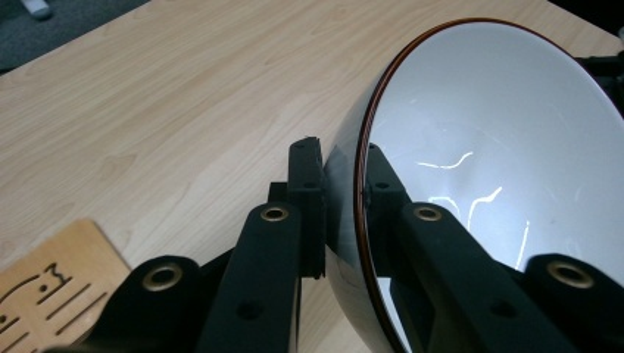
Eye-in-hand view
When you look at this photo, can you tell me which of the two, the spot at x=209, y=61 or the point at x=44, y=293, is positioned farther away from the camera that took it?

the spot at x=209, y=61

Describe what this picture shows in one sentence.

A black gripper holds the brown-rimmed edge of a shiny white bowl above a light wood-grain table, with a flat wooden piece with cut-out lines at the lower left.

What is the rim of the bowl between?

The rim of the bowl is between the two black fingers of the gripper.

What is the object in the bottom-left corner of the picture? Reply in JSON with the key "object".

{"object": "flat wooden piece with cut-out lines"}

